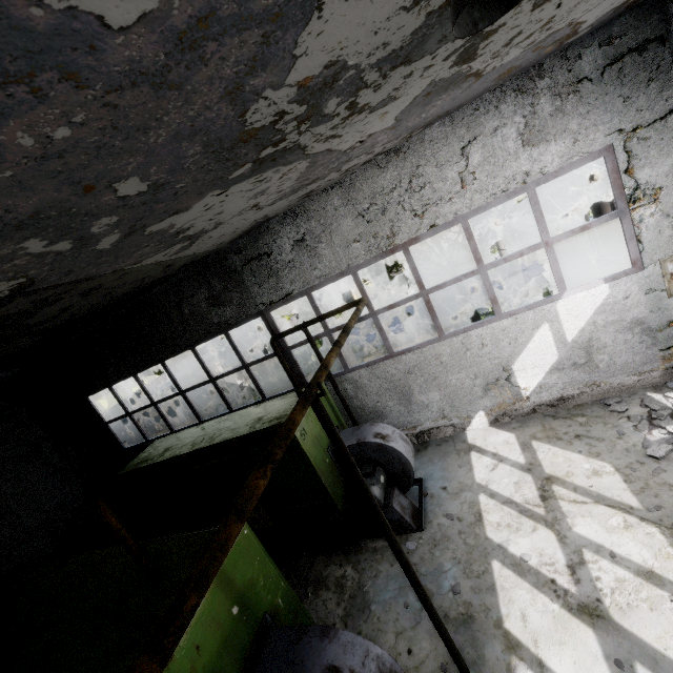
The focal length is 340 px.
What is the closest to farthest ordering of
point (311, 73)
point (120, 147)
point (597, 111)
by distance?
point (120, 147) → point (311, 73) → point (597, 111)

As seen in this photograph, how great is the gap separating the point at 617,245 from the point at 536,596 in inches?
307

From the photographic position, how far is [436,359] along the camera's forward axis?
8258mm

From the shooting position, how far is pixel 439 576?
5766mm

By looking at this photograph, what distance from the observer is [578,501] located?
583cm

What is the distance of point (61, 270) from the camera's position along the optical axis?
13.5 ft

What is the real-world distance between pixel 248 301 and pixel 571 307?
7524 mm

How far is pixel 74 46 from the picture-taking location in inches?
56.4

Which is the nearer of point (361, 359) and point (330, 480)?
point (330, 480)

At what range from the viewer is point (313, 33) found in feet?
6.96

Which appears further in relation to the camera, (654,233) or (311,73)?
(654,233)

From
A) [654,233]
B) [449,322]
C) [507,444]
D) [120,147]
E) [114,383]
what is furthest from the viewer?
[449,322]

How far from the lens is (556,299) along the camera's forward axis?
283 inches

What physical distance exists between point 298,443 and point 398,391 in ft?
11.3

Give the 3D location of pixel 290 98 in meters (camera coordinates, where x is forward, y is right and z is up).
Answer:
(2.78, -0.38, 1.97)

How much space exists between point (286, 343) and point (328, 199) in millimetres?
3826

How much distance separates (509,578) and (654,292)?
609 cm

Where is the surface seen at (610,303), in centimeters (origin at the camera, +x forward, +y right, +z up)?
(696, 566, 68)

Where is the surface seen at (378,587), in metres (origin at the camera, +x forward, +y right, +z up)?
(6.09, 0.75, -4.54)

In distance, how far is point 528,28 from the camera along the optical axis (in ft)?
13.1

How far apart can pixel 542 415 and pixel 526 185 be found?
5.21 meters

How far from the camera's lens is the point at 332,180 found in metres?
7.00

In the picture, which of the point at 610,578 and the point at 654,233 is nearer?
the point at 610,578
